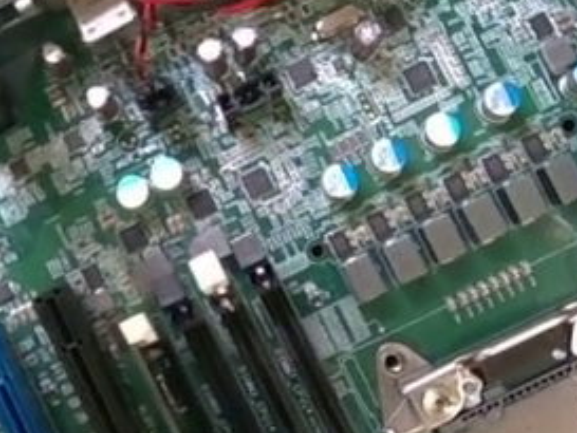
Query: Report the depth value at the green motherboard at x=413, y=144.
Result: Around 20.9 centimetres.
Query: From the camera, how far is the spot at x=366, y=49?
Result: Around 20.3 centimetres.
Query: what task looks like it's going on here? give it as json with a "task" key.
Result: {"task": "inspecting or working on a computer circuit board"}
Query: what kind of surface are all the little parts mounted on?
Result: they're mounted on a green printed circuit board.
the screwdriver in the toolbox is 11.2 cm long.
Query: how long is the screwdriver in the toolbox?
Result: the screwdriver in the toolbox is 11.2 cm long.
Query: Say whether the spot at x=501, y=220 is located less than 46 centimetres from the camera that shot this. Return a boolean.
Result: True
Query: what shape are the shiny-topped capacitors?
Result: they're cylindrical, with round flat tops.
Query: please estimate depth for the spot at x=512, y=32
Result: Around 21.2 centimetres.
